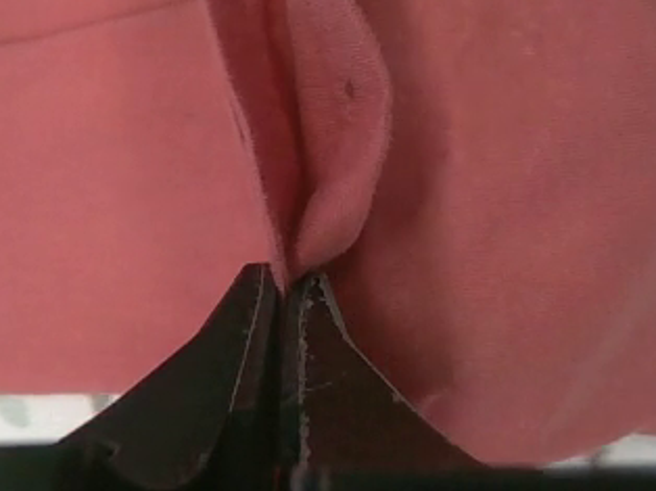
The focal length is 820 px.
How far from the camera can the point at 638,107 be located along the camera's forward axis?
0.190 m

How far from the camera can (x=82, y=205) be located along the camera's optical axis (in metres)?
0.260

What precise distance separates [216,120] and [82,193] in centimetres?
5.2

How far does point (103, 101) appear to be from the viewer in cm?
25.4

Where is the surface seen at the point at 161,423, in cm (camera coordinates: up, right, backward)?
(-1.7, -1.6, -8.3)

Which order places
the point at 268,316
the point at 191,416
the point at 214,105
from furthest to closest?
the point at 214,105, the point at 268,316, the point at 191,416

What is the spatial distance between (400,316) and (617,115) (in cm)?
7.0

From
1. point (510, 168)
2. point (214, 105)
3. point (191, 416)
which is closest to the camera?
point (191, 416)

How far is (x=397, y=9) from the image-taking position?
193 mm

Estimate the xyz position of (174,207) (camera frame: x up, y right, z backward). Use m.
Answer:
(0.012, -0.047, -0.251)

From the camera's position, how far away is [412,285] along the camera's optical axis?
0.631ft

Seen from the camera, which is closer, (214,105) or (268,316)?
(268,316)

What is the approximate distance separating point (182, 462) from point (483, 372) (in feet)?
0.439

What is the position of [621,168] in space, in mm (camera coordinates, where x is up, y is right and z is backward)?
(18, 69, -191)

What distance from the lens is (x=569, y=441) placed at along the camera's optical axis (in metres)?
0.201

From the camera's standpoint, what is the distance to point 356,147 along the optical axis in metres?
0.150

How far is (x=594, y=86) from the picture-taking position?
19.1 centimetres

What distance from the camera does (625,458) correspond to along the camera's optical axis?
22.9cm

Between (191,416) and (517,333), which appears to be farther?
(517,333)

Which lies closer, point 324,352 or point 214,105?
point 324,352

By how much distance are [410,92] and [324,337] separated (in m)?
0.099

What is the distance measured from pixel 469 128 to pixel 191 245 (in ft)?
0.326

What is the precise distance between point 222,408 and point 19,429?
21.4 cm
